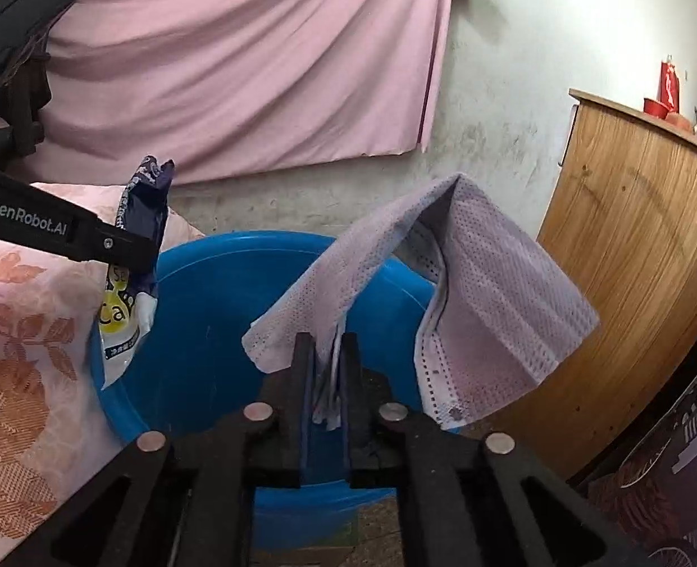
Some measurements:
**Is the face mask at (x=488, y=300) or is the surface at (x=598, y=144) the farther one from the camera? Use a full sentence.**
Ranking the face mask at (x=488, y=300) and the surface at (x=598, y=144) by depth, the farther comes out as the surface at (x=598, y=144).

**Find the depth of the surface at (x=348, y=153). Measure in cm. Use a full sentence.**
The depth of the surface at (x=348, y=153) is 105.7 cm.

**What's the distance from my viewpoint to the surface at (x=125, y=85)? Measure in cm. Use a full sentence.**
The camera is separated from the surface at (x=125, y=85) by 72.6 cm.

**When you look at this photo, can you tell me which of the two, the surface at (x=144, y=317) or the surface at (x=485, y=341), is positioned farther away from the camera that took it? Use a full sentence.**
Ranking the surface at (x=144, y=317) and the surface at (x=485, y=341) by depth, the farther comes out as the surface at (x=144, y=317).

